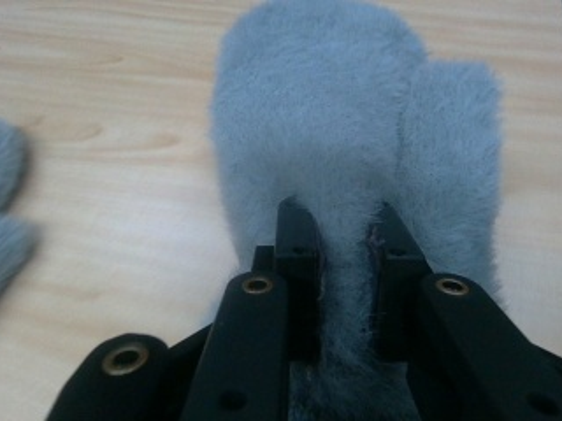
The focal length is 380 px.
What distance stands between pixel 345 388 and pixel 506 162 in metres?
0.17

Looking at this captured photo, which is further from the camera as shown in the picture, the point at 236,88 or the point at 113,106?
the point at 113,106

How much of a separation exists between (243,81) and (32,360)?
148 mm

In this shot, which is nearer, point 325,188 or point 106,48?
point 325,188

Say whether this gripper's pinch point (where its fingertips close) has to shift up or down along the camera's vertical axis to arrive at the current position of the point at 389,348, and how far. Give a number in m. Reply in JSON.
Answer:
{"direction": "down", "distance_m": 0.019}

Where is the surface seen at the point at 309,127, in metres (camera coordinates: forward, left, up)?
(0.100, -0.008, 0.022)

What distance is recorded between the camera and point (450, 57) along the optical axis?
0.788 feet

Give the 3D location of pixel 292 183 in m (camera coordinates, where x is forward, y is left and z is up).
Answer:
(0.097, -0.003, 0.007)

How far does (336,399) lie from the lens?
81mm

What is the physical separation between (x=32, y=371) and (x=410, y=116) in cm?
17.8

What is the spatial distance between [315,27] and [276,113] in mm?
40

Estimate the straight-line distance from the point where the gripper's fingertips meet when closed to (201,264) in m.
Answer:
0.09

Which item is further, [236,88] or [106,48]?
[106,48]

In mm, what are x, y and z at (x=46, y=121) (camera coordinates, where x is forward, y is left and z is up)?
(238, 144, 55)

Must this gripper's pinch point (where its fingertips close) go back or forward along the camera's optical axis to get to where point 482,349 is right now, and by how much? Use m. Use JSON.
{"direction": "back", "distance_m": 0.058}

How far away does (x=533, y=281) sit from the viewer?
163 mm

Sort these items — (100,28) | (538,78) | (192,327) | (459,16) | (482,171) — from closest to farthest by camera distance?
(482,171) < (192,327) < (538,78) < (459,16) < (100,28)

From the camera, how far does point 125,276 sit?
18.1 cm

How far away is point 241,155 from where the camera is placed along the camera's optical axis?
0.11m

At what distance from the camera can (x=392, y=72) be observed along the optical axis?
0.11 m

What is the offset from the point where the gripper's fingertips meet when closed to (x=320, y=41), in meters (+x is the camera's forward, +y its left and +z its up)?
(0.005, 0.001, 0.061)

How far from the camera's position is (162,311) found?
17.1 centimetres

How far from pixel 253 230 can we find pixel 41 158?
0.18 m

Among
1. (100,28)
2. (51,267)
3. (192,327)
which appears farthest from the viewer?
(100,28)

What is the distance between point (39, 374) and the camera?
16.1 cm

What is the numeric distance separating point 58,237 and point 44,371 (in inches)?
2.53

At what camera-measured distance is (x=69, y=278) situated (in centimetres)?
18.2
